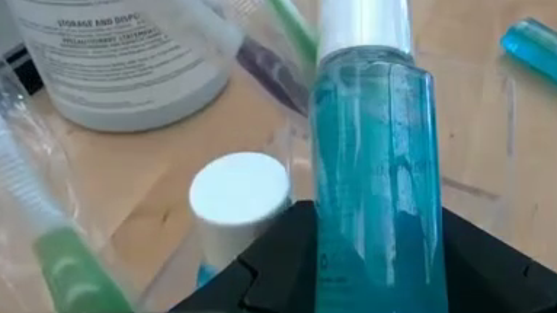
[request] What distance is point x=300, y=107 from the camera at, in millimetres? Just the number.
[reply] 118
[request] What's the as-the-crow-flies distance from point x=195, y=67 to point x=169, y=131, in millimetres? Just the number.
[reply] 38
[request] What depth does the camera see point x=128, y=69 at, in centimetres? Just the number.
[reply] 23.2
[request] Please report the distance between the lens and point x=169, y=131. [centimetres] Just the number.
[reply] 26.2
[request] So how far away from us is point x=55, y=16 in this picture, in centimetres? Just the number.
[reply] 21.4
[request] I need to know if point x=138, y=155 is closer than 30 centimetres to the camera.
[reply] yes
